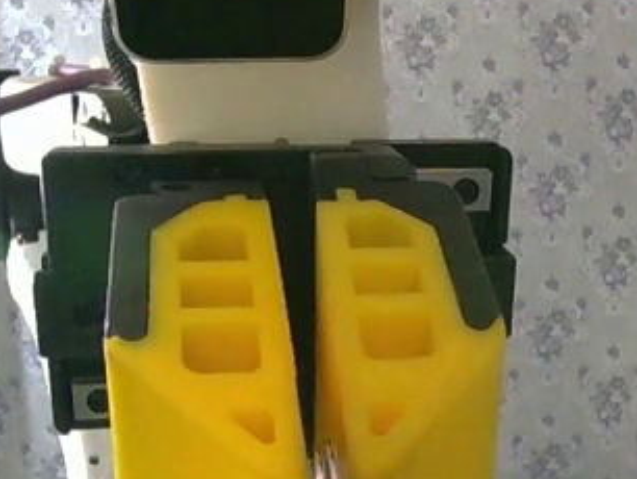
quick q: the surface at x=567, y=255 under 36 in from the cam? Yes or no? yes
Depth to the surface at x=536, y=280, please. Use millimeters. 729
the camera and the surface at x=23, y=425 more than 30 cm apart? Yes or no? yes
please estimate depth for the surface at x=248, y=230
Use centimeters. 13.4
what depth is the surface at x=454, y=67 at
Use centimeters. 70.2
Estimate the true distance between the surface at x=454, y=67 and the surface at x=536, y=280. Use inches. 8.0
